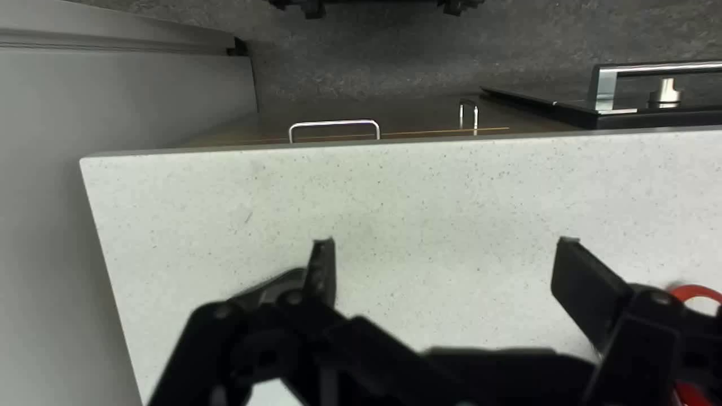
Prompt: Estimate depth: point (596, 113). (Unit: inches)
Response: 15.5in

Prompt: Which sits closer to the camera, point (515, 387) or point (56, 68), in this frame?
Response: Point (515, 387)

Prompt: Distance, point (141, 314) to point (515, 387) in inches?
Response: 17.7in

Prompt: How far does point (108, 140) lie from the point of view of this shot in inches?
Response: 18.6in

